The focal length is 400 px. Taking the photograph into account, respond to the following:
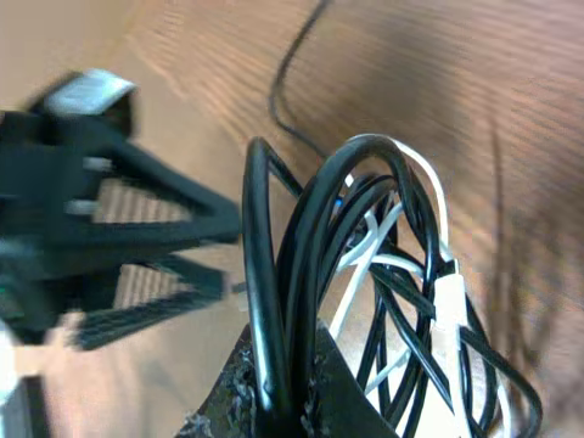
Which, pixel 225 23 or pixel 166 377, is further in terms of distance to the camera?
pixel 225 23

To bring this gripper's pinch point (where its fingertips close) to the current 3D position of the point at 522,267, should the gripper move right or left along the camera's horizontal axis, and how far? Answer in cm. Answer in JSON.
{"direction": "right", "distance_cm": 12.4}

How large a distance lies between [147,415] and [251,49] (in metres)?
0.367

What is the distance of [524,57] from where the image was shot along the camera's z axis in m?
0.240

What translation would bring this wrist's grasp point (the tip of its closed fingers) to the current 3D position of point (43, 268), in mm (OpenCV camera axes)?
(-77, -18, 30)

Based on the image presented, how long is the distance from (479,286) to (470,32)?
16.8 centimetres

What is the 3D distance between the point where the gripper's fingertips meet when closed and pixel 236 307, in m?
0.229

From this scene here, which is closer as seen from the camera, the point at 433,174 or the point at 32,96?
the point at 433,174

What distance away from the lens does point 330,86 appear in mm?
326

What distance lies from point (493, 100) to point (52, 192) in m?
0.241

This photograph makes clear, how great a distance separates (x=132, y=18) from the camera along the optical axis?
2.068 ft

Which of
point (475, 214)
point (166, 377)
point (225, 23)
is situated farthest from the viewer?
point (225, 23)

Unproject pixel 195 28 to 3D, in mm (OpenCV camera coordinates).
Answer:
(-123, -241, 491)

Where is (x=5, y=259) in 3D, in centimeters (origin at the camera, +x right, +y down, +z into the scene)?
(-9.3, 1.3, 12.3)

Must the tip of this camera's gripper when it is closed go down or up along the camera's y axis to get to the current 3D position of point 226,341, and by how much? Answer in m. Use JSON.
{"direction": "down", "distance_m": 0.063}

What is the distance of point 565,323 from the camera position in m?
0.192

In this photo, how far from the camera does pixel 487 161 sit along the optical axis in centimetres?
23.5

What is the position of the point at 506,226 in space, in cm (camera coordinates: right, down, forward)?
(11.7, 0.4, 21.9)

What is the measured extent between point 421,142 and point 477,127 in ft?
0.112

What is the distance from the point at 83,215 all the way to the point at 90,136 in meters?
0.036

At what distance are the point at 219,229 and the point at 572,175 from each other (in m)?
0.182

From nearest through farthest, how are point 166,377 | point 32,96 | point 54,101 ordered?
point 54,101
point 166,377
point 32,96

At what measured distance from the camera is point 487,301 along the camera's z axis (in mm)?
215

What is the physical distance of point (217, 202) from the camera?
0.164 meters

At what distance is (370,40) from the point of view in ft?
1.032

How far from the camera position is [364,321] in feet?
0.821

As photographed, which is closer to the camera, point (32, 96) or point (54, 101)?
point (54, 101)
